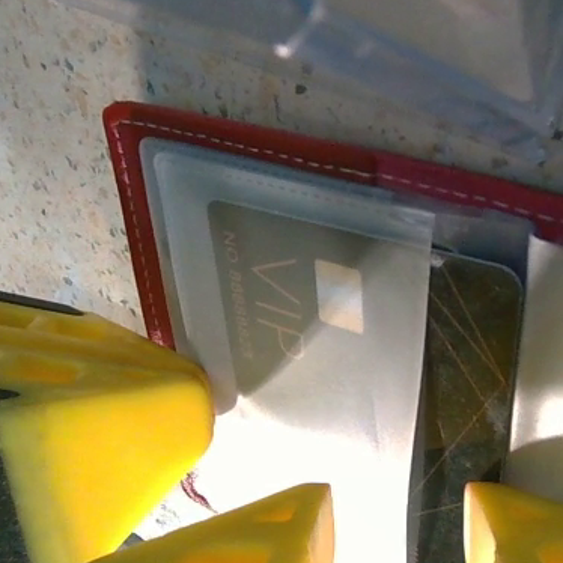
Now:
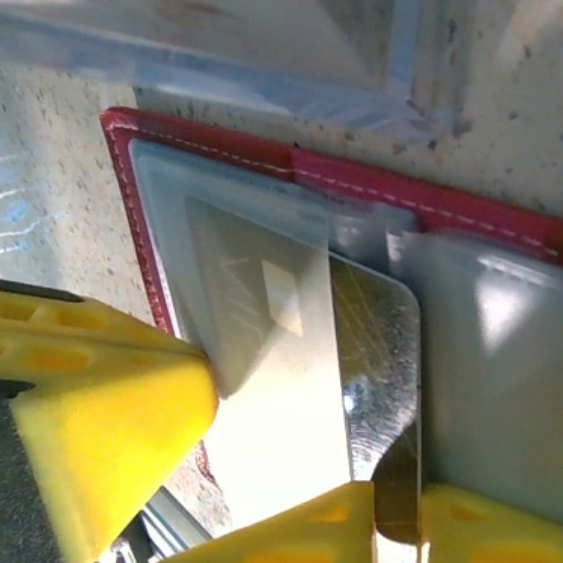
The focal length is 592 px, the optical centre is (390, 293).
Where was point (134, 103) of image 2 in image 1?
[142, 99]
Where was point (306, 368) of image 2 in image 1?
[364, 379]
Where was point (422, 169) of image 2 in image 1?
[525, 183]
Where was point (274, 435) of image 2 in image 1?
[304, 450]
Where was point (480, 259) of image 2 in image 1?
out of view
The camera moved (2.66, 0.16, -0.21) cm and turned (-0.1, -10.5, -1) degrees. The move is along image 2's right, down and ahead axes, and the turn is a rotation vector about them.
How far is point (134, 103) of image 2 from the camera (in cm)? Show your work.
Same point in image 1: (142, 99)
Lens distortion: small
Without the rotation = (142, 99) rotated by (0.1, 10.5, 1) degrees = (265, 106)
Shift in x = 265 - 134 = 131 px
Pixels from centre = 265 - 390 = -125 px
Depth = (focal length × move right - pixels from centre × move ahead) / shift = (592 × 2.66 - (-125) × (-0.21)) / 131 = (1574.72 - 26.25) / 131 = 1548.47 / 131 = 11.8 cm
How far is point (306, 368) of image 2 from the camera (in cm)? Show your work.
Same point in image 1: (364, 379)
Lens distortion: small
Without the rotation = (364, 379) rotated by (0.1, 10.5, 1) degrees = (472, 379)
Shift in x = 472 - 306 = 166 px
Pixels from centre = 472 - 390 = 82 px
Depth = (focal length × move right - pixels from centre × move ahead) / shift = (592 × 2.66 - 82 × (-0.21)) / 166 = (1574.72 - (-17.22)) / 166 = 1591.94 / 166 = 9.6 cm
